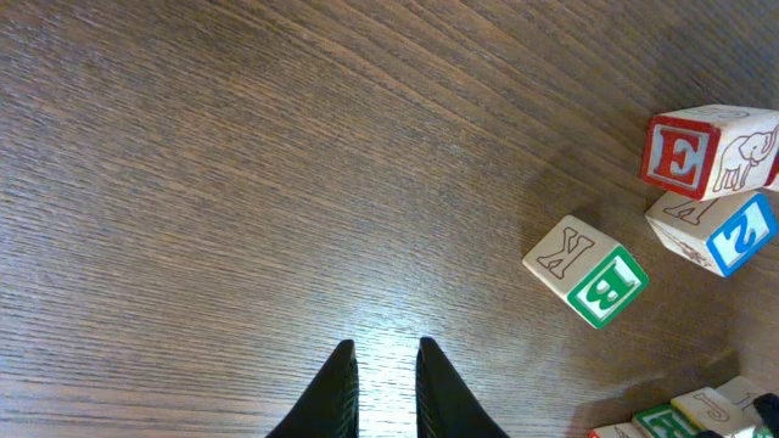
### Which side of the blue-lettered block located at (718, 230) is its near side to the gripper, right or left, as the camera sees it?
left

### Which of the blue-lettered block located at (718, 230) or the green-edged block located at (661, 420) could the wrist camera touch with a shorter straight move?
the blue-lettered block

